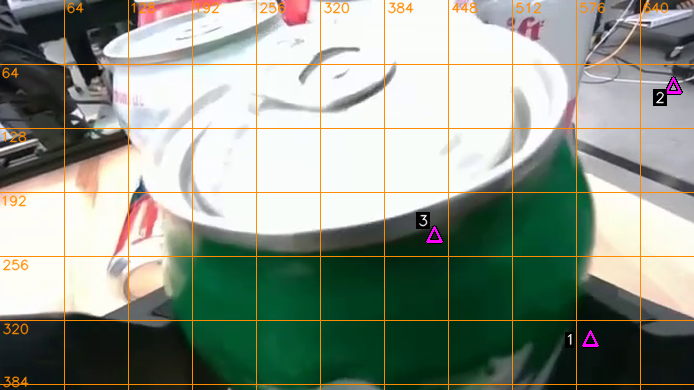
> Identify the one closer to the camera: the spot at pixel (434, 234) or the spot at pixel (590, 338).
The spot at pixel (434, 234)
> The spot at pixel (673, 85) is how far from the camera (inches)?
Around 77.1 in
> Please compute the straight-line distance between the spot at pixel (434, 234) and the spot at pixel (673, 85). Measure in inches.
Around 106.6 in
